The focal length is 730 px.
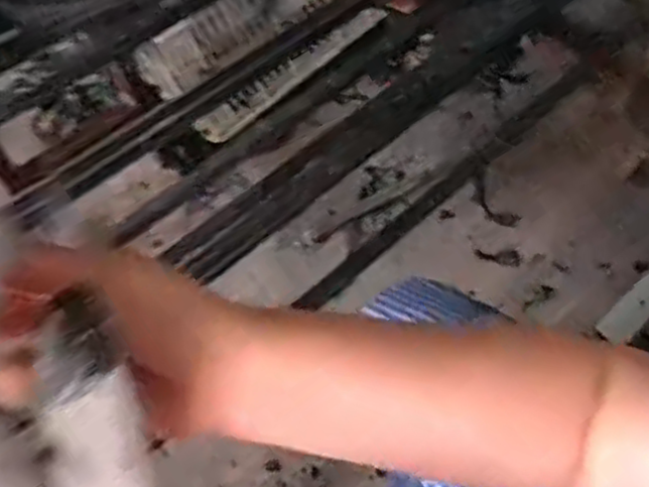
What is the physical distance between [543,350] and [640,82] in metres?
0.885

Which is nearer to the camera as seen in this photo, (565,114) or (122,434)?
(122,434)

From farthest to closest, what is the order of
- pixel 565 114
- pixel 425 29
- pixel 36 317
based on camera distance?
pixel 425 29 → pixel 565 114 → pixel 36 317

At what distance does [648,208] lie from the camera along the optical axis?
1167 mm

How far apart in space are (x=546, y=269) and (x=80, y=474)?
42.89 inches

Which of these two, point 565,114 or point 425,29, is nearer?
point 565,114

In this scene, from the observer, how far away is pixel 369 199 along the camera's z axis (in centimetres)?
129.0

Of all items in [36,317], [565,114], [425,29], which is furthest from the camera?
[425,29]

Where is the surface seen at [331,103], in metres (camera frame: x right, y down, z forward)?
(0.016, -0.268, 1.403)

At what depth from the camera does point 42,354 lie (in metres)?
0.240

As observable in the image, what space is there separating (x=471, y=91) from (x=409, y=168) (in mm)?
180

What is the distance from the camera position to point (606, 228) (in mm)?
1202

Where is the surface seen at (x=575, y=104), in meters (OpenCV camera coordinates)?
(0.428, -0.239, 1.180)

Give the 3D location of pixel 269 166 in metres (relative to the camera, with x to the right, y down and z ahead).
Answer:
(-0.094, -0.143, 1.386)

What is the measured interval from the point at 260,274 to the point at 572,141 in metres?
0.566

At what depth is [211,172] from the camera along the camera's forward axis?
1419 mm

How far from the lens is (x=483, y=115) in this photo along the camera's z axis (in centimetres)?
128.6

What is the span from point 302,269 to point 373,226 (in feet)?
0.462

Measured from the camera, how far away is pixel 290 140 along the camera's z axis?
139.8 centimetres

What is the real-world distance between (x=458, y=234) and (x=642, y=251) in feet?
1.072

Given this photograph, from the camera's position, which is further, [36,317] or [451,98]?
[451,98]

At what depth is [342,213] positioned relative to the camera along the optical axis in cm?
129.0

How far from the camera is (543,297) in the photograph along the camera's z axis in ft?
4.011
